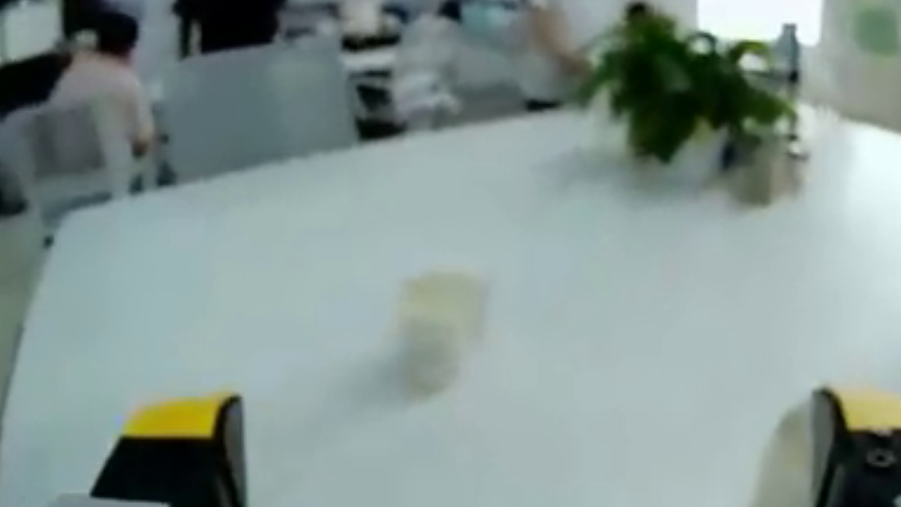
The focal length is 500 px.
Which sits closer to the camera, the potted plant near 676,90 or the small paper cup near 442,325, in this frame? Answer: small paper cup
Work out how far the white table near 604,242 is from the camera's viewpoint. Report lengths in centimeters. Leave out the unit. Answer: 67.4
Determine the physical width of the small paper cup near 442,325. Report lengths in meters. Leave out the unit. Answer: 0.069
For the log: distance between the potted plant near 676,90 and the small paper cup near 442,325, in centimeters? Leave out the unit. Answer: 54.2
